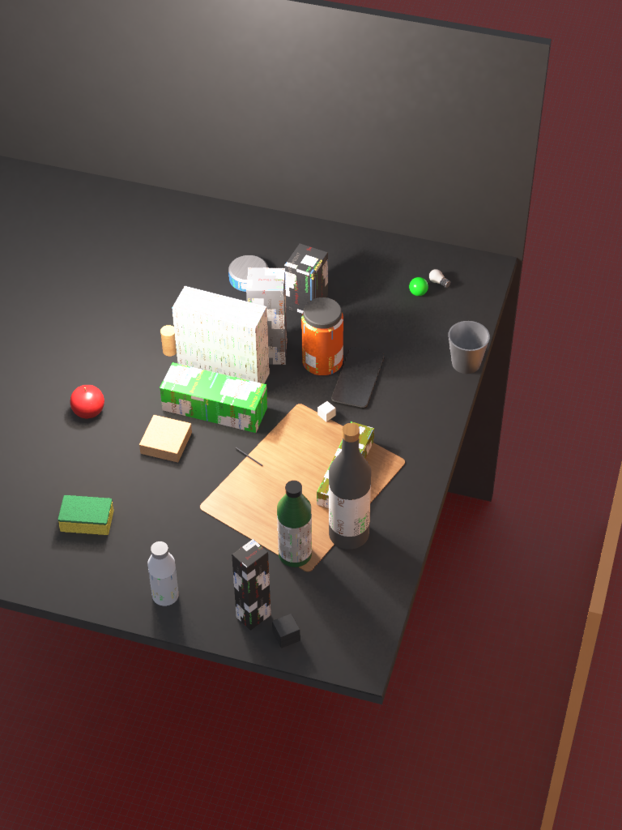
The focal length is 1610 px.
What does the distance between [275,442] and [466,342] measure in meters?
0.46

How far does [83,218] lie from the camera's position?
11.859 ft

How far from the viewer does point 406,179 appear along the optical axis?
345.1 centimetres

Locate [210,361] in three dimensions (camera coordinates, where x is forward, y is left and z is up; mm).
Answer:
(3237, 202, 106)

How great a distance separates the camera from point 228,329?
314.4 centimetres

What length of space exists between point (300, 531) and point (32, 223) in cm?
112.3

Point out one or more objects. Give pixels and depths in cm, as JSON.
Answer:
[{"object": "box", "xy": [165, 438], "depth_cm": 315.5}, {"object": "bottle", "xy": [349, 493], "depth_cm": 288.2}]

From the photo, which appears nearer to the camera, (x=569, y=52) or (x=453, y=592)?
(x=453, y=592)

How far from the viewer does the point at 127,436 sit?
3.20m

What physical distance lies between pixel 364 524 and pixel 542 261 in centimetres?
199.3

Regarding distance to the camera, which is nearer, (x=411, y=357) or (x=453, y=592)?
(x=411, y=357)

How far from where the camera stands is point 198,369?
3.22 meters

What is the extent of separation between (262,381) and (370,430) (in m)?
0.27

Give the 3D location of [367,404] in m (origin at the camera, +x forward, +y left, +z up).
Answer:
(3.239, -0.113, 0.022)

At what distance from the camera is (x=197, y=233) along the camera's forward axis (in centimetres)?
358.1

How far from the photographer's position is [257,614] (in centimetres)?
287.9

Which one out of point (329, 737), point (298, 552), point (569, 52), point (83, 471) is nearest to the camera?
point (298, 552)

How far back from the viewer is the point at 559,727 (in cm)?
374.5
